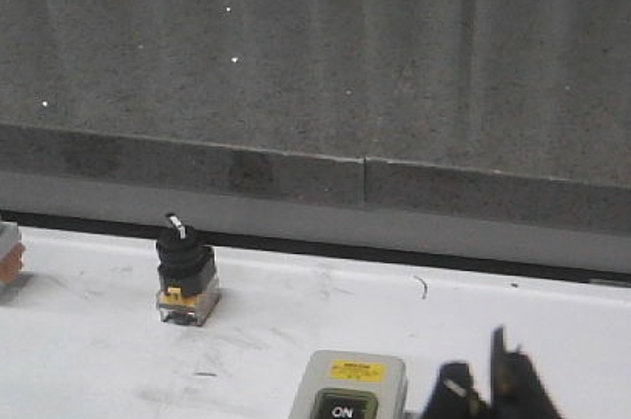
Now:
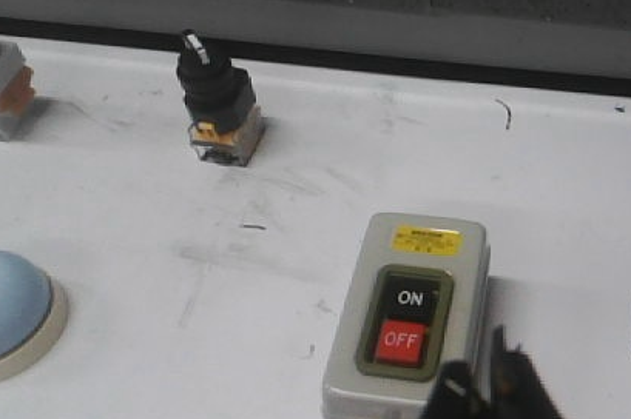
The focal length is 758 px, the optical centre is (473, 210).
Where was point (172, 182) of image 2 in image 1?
[137, 339]
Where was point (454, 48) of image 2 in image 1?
[381, 237]
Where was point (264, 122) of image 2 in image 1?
[220, 292]
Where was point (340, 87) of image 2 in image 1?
[285, 266]
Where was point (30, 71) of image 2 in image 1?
[23, 248]
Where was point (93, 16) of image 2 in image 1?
[78, 208]
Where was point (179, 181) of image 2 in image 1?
[143, 338]
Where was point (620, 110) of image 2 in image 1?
[515, 285]
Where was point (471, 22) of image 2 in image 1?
[395, 216]
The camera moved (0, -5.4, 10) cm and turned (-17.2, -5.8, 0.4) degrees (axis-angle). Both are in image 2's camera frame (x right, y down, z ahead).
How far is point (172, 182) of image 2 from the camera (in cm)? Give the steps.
Same point in image 1: (137, 339)
Lens distortion: small
Without the rotation = (137, 339) rotated by (17.2, 5.8, -0.4) degrees = (227, 111)
Parallax in y = 111 − 182 = -71 px
Pixels from centre = 111 − 210 = -99 px
Depth = (focal length × move down − pixels from centre × move ahead) / parallax = (758 × (-5.4) − (-99) × 10) / (-71) = (-4093.2 − (-990)) / (-71) = -3103.2 / (-71) = 43.7 cm
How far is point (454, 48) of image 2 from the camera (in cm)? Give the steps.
Same point in image 1: (381, 237)
Lens distortion: small
Without the rotation = (381, 237) rotated by (17.2, 5.8, -0.4) degrees = (456, 5)
Parallax in y = 5 − 48 = -43 px
Pixels from centre = 5 − 210 = -205 px
Depth = (focal length × move down − pixels from centre × move ahead) / parallax = (758 × (-5.4) − (-205) × 10) / (-43) = (-4093.2 − (-2050)) / (-43) = -2043.2 / (-43) = 47.5 cm
